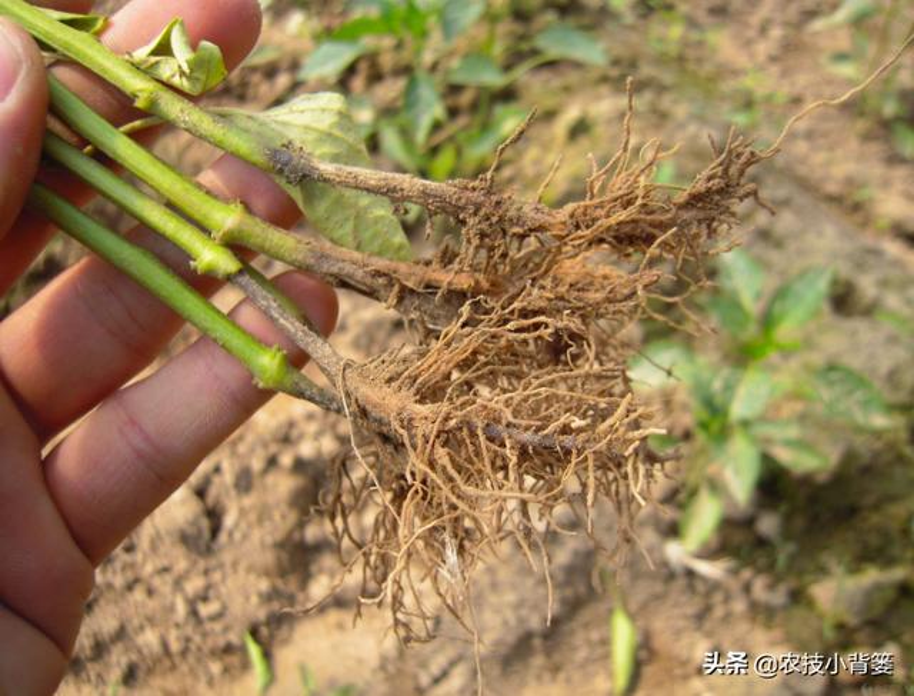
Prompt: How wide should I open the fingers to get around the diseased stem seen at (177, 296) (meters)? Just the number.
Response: 0.005

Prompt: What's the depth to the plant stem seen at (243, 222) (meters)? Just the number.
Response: 0.221

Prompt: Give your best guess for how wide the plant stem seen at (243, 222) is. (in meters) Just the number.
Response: 0.006

